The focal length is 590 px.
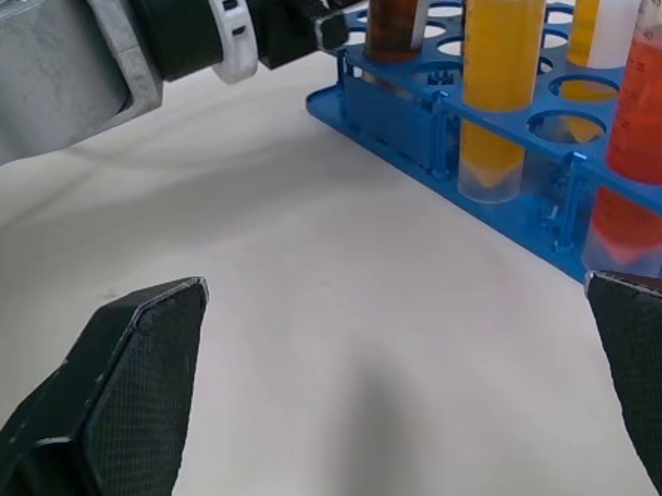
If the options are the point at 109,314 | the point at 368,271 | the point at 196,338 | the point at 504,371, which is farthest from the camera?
the point at 368,271

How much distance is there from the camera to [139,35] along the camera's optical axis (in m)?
0.191

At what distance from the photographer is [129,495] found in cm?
6.8

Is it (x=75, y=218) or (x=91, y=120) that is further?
(x=75, y=218)

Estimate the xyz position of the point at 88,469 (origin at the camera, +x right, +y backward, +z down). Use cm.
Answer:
(-2.5, -6.1, 2.3)

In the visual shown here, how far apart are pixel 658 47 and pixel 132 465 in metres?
0.169

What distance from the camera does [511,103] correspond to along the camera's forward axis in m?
0.228

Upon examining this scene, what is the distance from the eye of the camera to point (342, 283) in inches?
8.70

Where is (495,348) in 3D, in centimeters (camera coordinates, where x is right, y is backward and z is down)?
(5.4, -18.8, 3.3)

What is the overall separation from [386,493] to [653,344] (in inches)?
3.65

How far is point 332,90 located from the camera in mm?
354

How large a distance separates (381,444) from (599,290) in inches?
3.44

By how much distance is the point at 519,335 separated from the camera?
0.192 m

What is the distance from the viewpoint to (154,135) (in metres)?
0.333

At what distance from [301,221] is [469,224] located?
7.1 cm

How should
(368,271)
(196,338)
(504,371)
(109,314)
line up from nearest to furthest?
1. (109,314)
2. (196,338)
3. (504,371)
4. (368,271)

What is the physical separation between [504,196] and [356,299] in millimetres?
83

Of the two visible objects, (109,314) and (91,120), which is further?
(91,120)

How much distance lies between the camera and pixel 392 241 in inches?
9.46

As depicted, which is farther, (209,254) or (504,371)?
(209,254)

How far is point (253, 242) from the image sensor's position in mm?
245

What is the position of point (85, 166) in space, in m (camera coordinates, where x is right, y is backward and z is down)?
(-0.127, -0.311, -0.042)

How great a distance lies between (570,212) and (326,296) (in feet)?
0.305
